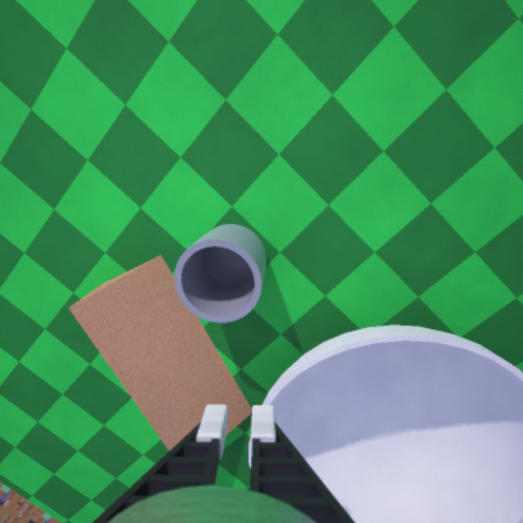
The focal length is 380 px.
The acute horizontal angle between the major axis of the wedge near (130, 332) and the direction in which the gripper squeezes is 64 deg.
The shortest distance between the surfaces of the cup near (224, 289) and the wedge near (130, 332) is 0.02 meters.
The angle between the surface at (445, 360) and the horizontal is 40 deg.
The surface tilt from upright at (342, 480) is 42 deg.
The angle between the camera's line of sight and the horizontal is 72 deg.
